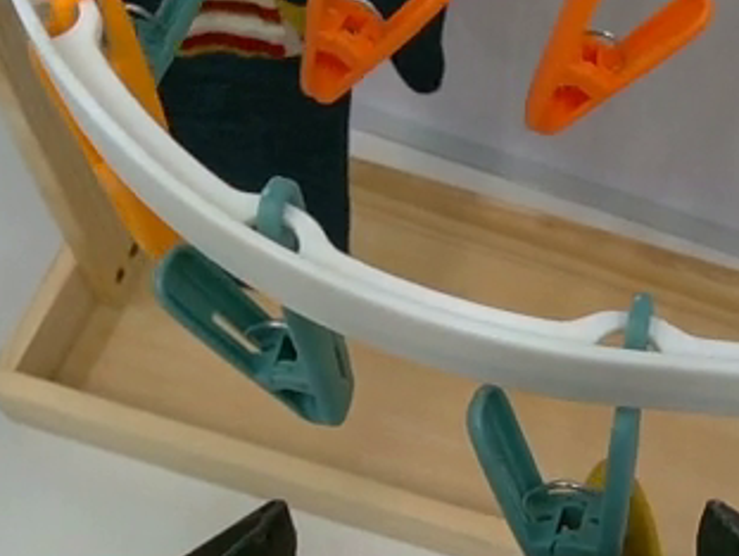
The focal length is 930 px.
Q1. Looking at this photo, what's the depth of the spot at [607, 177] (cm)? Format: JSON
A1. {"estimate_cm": 72.4}

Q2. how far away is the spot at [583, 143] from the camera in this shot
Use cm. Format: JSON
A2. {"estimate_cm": 70.7}

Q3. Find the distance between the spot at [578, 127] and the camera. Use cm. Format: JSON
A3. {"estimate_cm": 69.5}

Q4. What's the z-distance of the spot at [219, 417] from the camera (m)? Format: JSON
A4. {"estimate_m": 0.614}

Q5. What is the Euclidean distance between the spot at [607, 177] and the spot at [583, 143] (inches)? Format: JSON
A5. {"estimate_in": 1.4}

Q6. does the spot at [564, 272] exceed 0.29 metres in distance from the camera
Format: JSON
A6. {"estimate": true}

